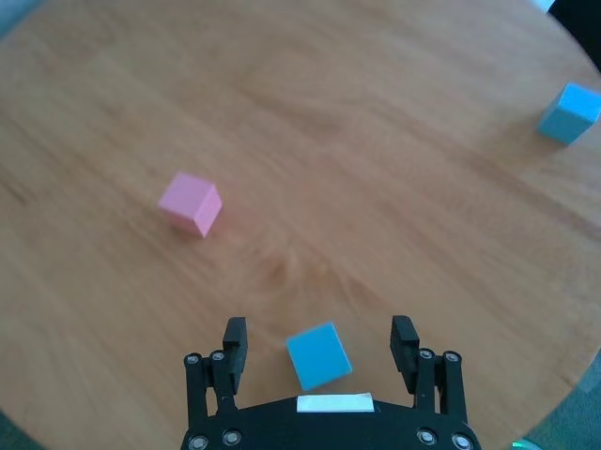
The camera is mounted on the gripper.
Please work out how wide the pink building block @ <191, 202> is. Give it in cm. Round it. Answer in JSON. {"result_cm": 4}
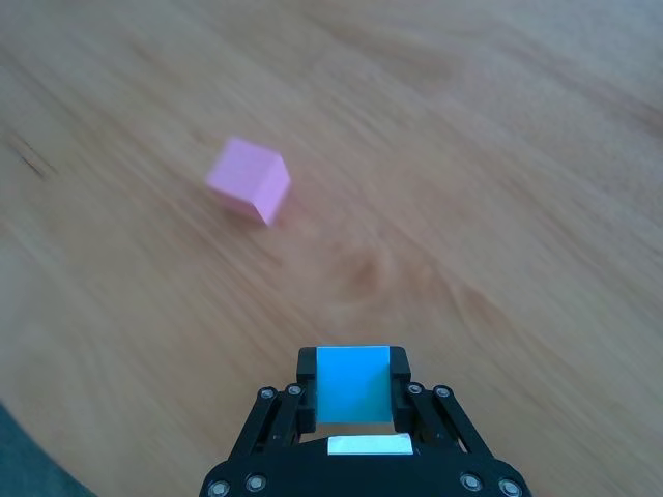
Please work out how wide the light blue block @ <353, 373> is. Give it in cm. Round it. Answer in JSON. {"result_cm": 3}
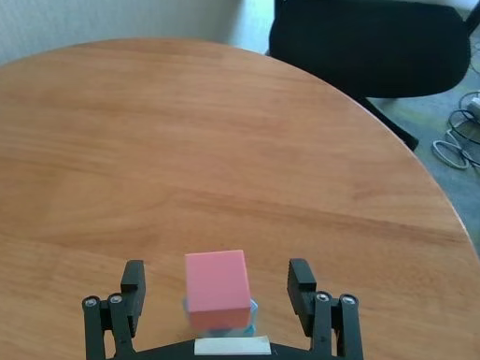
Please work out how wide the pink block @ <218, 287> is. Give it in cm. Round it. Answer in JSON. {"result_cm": 3}
